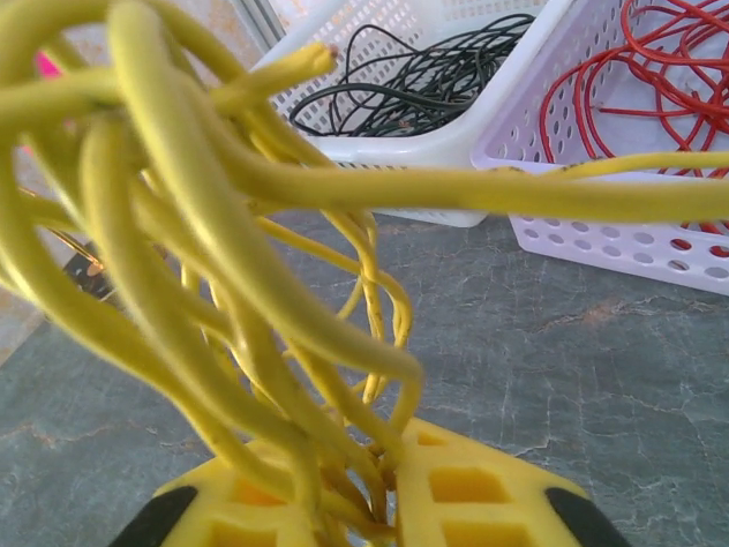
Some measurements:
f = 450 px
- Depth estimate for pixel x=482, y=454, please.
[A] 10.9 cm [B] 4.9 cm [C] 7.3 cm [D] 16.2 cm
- C
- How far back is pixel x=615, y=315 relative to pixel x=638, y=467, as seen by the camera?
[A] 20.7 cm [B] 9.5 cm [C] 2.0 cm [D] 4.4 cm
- D
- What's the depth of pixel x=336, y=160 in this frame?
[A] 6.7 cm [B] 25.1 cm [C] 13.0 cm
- B
